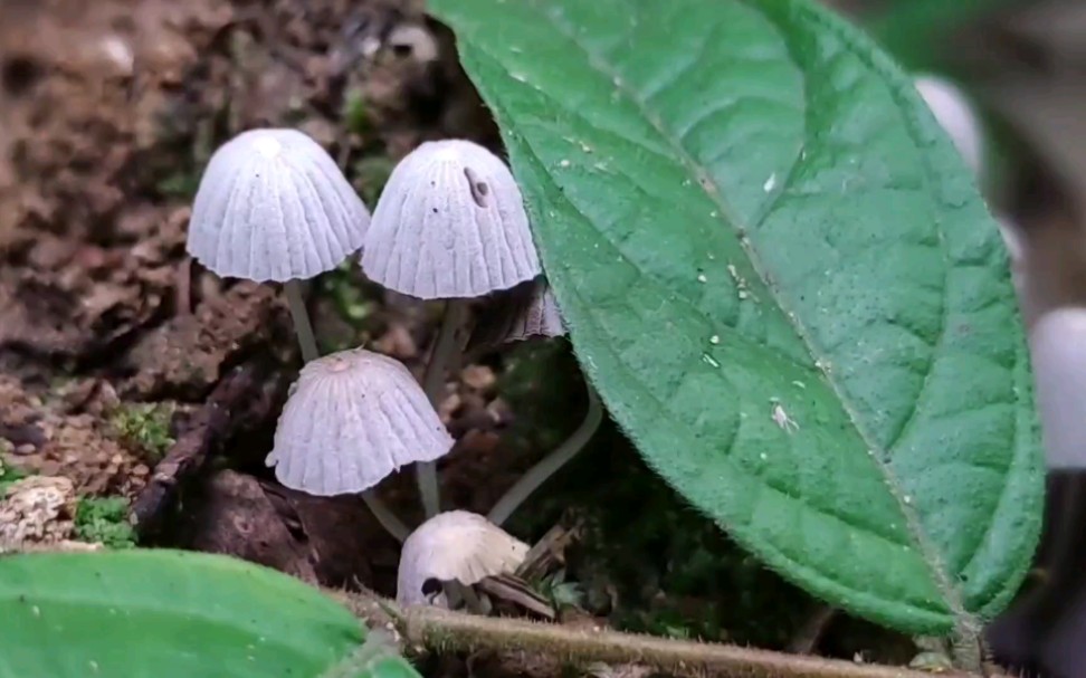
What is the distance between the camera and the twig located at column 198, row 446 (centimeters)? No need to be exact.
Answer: Maybe 14 centimeters.
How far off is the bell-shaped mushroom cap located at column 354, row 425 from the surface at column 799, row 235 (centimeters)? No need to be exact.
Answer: Roughly 3 centimeters.
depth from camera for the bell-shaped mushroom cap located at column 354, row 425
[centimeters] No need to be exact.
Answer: Roughly 13 centimeters from the viewpoint.
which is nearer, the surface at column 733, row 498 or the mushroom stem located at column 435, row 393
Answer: the surface at column 733, row 498
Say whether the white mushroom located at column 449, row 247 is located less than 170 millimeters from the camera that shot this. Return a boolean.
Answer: True
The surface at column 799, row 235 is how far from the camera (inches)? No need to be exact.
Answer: The camera is 5 inches from the surface at column 799, row 235.
